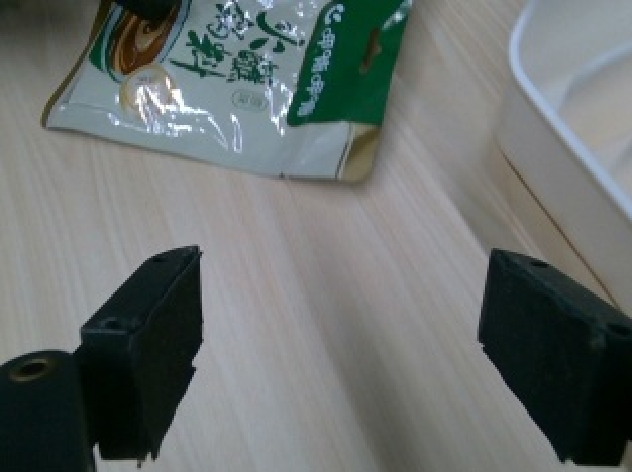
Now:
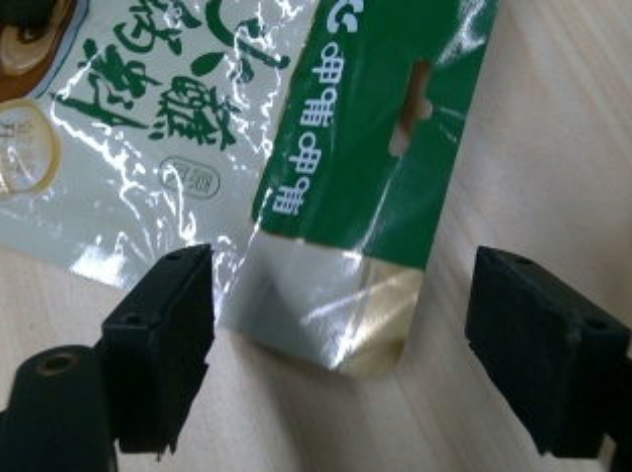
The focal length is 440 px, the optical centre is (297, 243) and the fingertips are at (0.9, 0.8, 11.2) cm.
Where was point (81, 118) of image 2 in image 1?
[187, 72]
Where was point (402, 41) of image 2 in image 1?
[365, 21]
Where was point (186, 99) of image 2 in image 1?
[247, 62]
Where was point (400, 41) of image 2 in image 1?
[364, 21]
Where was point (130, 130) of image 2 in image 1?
[215, 77]
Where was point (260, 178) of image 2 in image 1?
[291, 99]
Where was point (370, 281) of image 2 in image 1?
[352, 134]
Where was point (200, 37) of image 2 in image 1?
[254, 31]
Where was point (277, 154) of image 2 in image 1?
[300, 87]
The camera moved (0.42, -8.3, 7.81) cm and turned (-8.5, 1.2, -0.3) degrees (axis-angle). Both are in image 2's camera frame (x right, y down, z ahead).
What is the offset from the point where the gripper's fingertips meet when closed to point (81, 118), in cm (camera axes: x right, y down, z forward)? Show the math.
Match in image 1: (187, 72)
Lens distortion: small
Corrected for the turn = (187, 72) rotated by (8.5, -1.2, 0.3) degrees = (170, -10)
Parallax in y = -10 - 118 = -128 px
Pixels from centre = -10 - 243 = -253 px
Depth = (focal length × move down - pixels from centre × move ahead) / parallax = (440 × (-8.3) - (-253) × 7.81) / (-128) = (-3652 - (-1975.93)) / (-128) = -1676.07 / (-128) = 13.1 cm
Right of the camera = (x - centre x) × depth / focal length = (81 - 297) × 13.1 / 440 = -6.4 cm
Down from the camera = (y - centre y) × depth / focal length = (118 - 243) × 13.1 / 440 = -3.7 cm
Offset = (right, down, depth) - fingertips = (-6.4, -3.7, 13.1) - (0.9, 0.8, 11.2) = (-7.3, -4.5, 1.9) cm
Between the fingers? no
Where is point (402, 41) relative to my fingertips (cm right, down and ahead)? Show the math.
Match in image 1: (365, 21)
Lens distortion: small
Corrected for the turn = (365, 21) rotated by (8.5, -1.2, 0.3) degrees = (363, -67)
Parallax in y = -67 - 41 = -108 px
Pixels from centre = -67 - 243 = -310 px
Depth = (focal length × move down - pixels from centre × move ahead) / parallax = (440 × (-8.3) - (-310) × 7.81) / (-108) = (-3652 - (-2421.1)) / (-108) = -1230.9 / (-108) = 11.4 cm
Right of the camera = (x - centre x) × depth / focal length = (402 - 297) × 11.4 / 440 = 2.7 cm
Down from the camera = (y - centre y) × depth / focal length = (41 - 243) × 11.4 / 440 = -5.2 cm
Offset = (right, down, depth) - fingertips = (2.7, -5.2, 11.4) - (0.9, 0.8, 11.2) = (1.8, -6.0, 0.2) cm
Between the fingers? no
